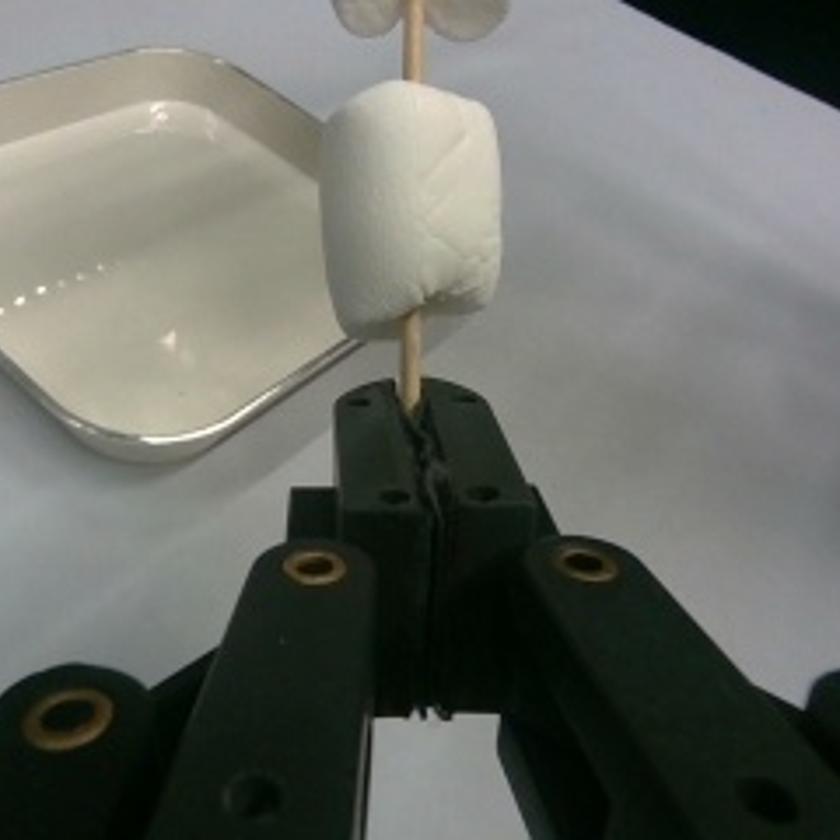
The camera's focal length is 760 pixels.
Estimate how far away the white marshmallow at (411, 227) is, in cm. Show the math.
Real size ≈ 3.0 cm
Endpoints: (411, 82), (411, 313)
Size in pixels = 313 - 82 = 231 px
Distance = focal length * real size / size in pixels = 760 * 3.0 / 231 = 9.9 cm
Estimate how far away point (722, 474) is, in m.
0.23
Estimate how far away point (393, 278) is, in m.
0.10
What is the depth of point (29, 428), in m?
0.19
